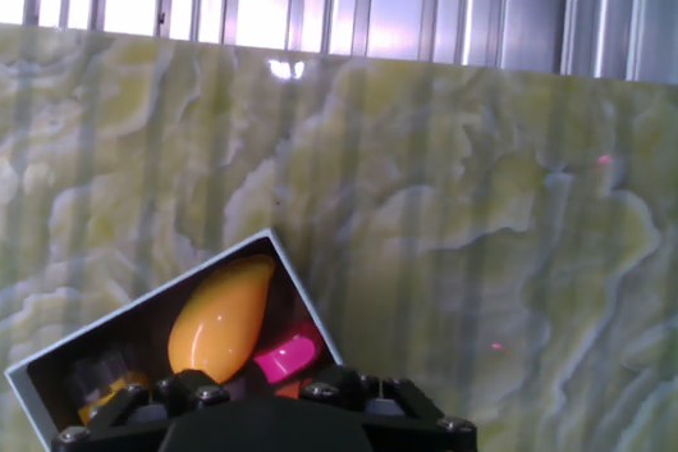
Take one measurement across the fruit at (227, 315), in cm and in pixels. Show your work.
True size ≈ 4.3 cm
Edge pixels: (185, 304), (261, 324)
Size in pixels = √((261 − 185)² + (324 − 304)²) = 79 px
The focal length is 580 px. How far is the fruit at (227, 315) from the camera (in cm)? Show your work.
Depth = focal length × true size / size in pixels = 580 × 4.3 / 79 = 31.6 cm
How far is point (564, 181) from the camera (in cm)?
34.4
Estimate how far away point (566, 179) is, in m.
0.344
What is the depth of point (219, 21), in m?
0.348
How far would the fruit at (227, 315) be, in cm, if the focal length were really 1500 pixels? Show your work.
Depth = focal length × true size / size in pixels = 1500 × 4.3 / 79 = 81.6 cm
